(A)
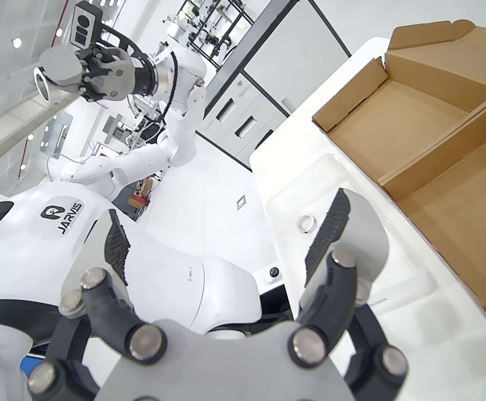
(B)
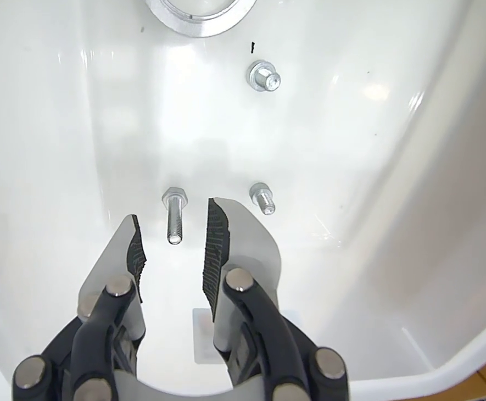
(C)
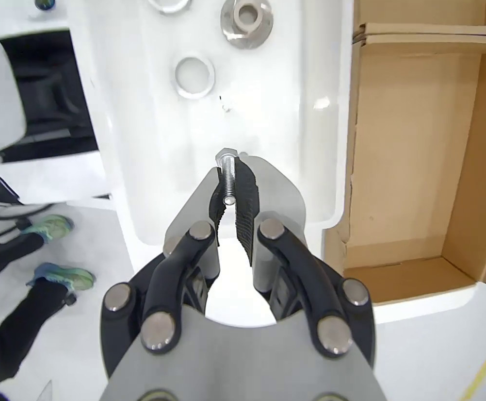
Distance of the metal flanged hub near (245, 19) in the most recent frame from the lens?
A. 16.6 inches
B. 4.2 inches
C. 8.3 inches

C. 8.3 inches

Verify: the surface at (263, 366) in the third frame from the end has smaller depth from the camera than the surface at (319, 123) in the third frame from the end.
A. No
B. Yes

B. Yes

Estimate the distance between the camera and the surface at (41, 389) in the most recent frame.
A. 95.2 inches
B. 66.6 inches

B. 66.6 inches

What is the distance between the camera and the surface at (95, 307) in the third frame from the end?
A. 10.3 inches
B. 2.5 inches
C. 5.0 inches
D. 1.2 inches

B. 2.5 inches

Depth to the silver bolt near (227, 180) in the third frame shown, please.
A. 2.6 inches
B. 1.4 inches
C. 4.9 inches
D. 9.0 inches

C. 4.9 inches

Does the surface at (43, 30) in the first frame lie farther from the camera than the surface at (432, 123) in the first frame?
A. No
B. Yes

B. Yes

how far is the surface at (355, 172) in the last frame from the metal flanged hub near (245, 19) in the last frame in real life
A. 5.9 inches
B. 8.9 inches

B. 8.9 inches

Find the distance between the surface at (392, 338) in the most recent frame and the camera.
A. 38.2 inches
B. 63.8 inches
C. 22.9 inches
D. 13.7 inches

B. 63.8 inches

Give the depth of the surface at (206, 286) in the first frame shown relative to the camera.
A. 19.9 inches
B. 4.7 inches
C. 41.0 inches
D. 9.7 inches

A. 19.9 inches

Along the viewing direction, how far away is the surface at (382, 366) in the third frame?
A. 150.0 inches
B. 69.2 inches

B. 69.2 inches

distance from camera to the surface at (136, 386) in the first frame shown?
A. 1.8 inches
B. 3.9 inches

A. 1.8 inches

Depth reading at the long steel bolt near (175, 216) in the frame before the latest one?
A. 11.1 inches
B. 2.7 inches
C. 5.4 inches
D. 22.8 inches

C. 5.4 inches

